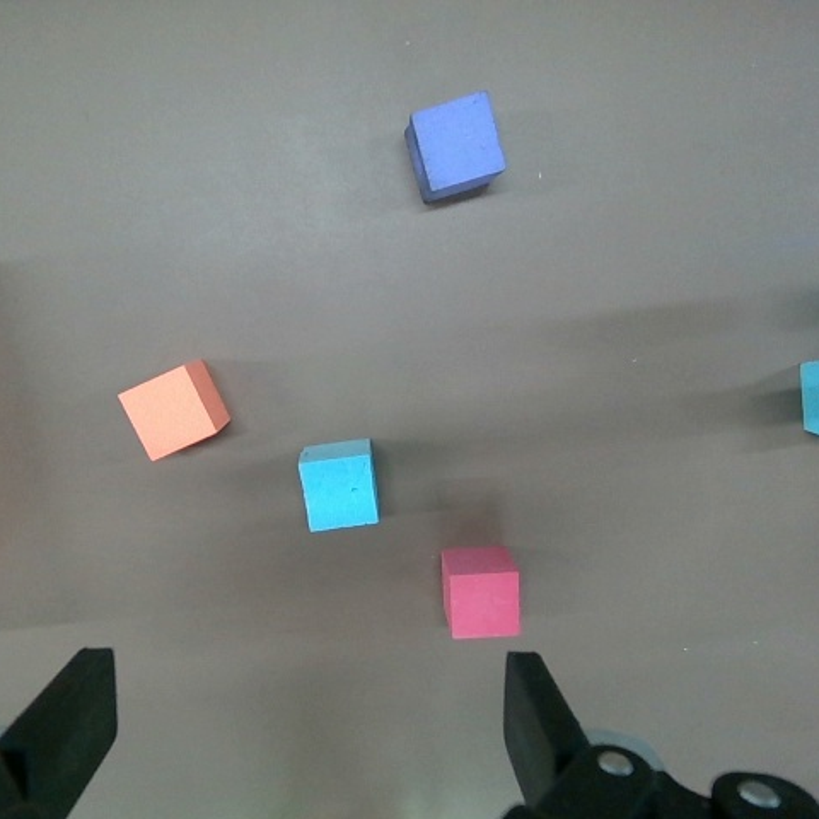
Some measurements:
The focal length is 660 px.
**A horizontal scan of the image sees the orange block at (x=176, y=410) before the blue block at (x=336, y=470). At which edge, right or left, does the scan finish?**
right

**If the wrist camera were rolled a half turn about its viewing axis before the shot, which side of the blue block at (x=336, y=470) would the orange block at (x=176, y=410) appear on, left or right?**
right

